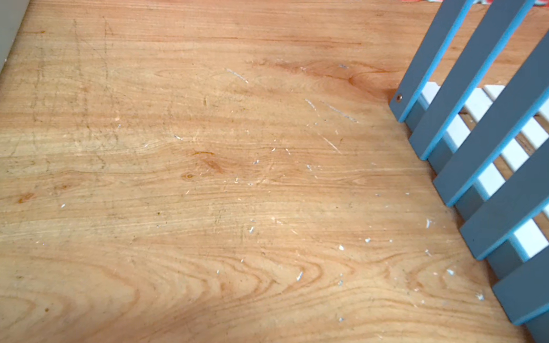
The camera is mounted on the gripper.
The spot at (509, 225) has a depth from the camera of 21.2 centimetres.
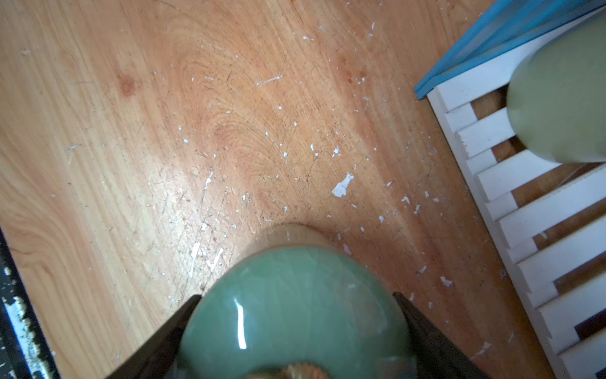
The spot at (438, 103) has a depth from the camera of 15.3 centimetres.
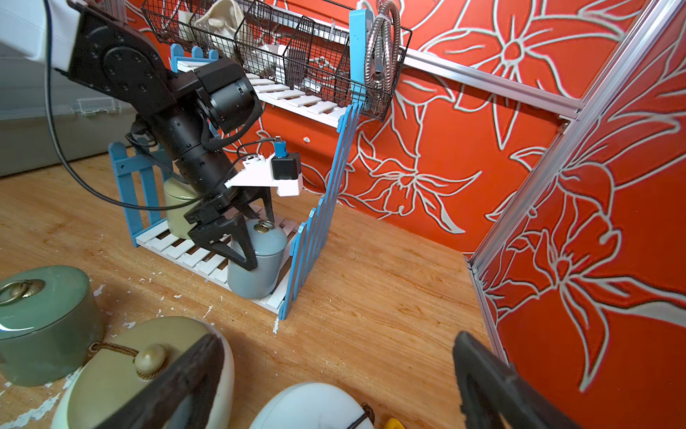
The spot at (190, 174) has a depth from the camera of 29.5 centimetres.
